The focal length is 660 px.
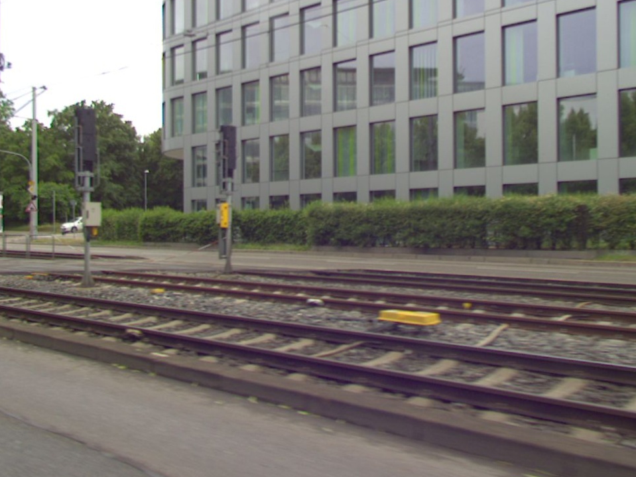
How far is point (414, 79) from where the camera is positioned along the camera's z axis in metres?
33.2

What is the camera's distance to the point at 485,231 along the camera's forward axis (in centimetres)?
2299

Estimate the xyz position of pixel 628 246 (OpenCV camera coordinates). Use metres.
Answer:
(10.21, 0.24, 21.80)

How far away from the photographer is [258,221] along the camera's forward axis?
108 feet

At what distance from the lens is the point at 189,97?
44.6m

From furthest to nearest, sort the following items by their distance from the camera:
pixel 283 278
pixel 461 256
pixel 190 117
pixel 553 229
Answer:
pixel 190 117, pixel 461 256, pixel 553 229, pixel 283 278

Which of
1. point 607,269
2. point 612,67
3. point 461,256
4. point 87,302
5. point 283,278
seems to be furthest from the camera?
point 612,67

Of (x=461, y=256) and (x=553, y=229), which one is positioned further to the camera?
(x=461, y=256)

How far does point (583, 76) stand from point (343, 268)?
14529 millimetres

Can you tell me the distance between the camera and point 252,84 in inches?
1620

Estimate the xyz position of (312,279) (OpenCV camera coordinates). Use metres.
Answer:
(-0.14, 0.95, 16.04)

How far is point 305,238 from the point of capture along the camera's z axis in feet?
102

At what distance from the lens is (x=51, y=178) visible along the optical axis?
7615 centimetres

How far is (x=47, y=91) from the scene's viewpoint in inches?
1103

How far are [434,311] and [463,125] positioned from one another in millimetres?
23495

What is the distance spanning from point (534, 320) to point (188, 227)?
27737 mm

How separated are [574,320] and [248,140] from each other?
109ft

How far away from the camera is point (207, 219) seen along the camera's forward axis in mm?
33321

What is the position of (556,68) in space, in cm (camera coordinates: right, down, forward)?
(1021, -708, 2807)

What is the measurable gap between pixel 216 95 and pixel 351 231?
65.4ft

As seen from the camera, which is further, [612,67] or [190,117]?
[190,117]

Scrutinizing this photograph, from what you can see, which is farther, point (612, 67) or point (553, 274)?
point (612, 67)

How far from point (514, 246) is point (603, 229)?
10.8 ft
